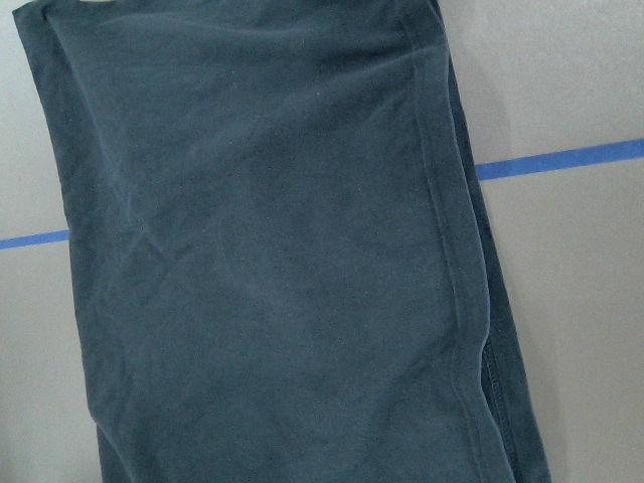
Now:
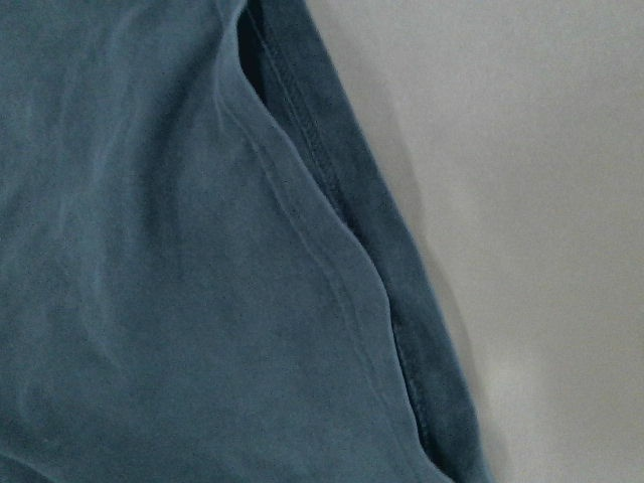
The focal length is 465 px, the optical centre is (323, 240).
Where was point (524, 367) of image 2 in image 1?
out of view
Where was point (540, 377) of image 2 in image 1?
out of view
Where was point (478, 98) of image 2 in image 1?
[627, 444]
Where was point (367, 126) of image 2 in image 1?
[547, 433]
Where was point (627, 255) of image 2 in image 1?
out of view
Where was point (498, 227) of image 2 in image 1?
out of view
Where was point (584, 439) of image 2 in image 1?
out of view
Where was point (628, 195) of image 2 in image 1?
out of view
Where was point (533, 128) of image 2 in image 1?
out of view
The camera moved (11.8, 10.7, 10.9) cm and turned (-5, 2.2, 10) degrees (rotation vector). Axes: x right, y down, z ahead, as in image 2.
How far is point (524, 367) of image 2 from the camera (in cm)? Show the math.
In image 1: out of view, so can't triangulate
Depth by eye: about 16.6 cm
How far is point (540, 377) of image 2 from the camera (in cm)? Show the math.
In image 1: out of view, so can't triangulate
Depth by eye: about 16.4 cm
